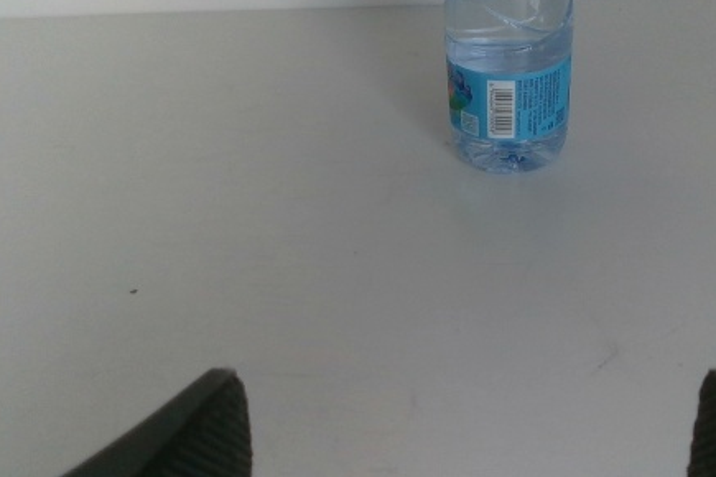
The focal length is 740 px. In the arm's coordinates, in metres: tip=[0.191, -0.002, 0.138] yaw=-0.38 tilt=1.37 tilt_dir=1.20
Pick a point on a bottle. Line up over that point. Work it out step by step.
Bottle: pixel (507, 46)
Where the gripper would land: below the picture
Offset right in the picture ≈ 0.029 m
Offset up in the picture ≈ 0.274 m
Picture right, in the arm's axes = (cos(yaw), sin(yaw)) = (cos(-0.38), sin(-0.38)) = (0.929, -0.371)
Picture up, in the arm's axes = (-sin(yaw), cos(yaw)) = (0.371, 0.929)
Move = offset right · picture right + offset up · picture up = 0.029 · (0.929, -0.371) + 0.274 · (0.371, 0.929) = (0.129, 0.244) m
Target = tip + move = (0.191, -0.002) + (0.129, 0.244) = (0.320, 0.242) m
Distance to move = √(0.129² + 0.244²) = 0.276 m
Lined up to begin with (within 0.02 m)? 0.276 ≥ 0.02, so no
